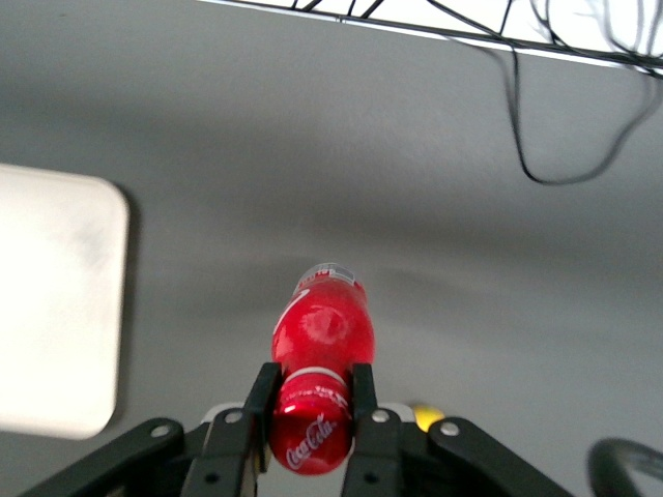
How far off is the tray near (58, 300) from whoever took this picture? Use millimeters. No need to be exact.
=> 405mm
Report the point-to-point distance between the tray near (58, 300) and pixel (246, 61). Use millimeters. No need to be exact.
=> 307mm
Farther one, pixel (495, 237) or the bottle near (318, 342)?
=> pixel (495, 237)
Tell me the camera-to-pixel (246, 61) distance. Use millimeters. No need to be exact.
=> 378mm
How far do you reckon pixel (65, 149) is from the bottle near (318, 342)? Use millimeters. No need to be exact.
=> 372mm
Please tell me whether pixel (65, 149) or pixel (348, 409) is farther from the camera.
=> pixel (65, 149)
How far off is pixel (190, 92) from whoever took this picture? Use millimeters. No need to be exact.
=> 381mm
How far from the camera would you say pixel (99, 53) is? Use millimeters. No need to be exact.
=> 375mm
